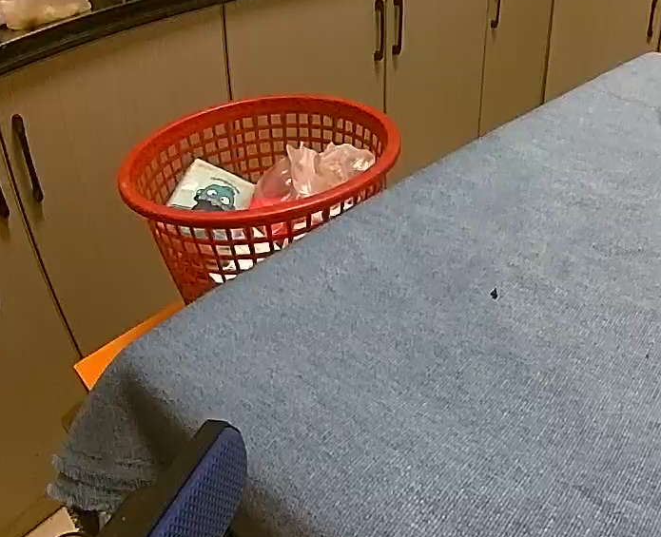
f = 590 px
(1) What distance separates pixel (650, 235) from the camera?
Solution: 30.0 centimeters.
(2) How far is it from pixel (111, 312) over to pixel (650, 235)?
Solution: 85.5 centimeters.
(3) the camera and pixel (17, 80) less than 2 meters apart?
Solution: Yes.
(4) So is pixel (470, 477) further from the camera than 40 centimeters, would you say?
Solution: No.
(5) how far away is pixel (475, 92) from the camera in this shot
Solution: 147.0 centimeters.
